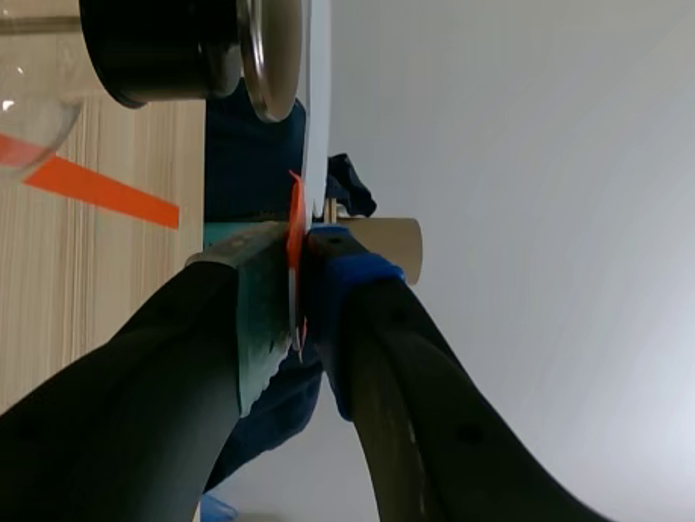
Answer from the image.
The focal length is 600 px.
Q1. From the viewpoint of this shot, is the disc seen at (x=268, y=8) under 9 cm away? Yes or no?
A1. No.

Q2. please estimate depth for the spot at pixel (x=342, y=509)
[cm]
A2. Roughly 191.6 cm.

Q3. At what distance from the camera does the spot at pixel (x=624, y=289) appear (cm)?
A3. Somewhere near 123.8 cm.

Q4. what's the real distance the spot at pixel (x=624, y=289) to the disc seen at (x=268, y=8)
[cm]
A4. Approximately 127.2 cm.

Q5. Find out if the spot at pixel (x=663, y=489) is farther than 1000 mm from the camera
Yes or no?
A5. Yes.

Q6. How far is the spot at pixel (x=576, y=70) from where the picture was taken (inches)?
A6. It's about 38.4 in away.

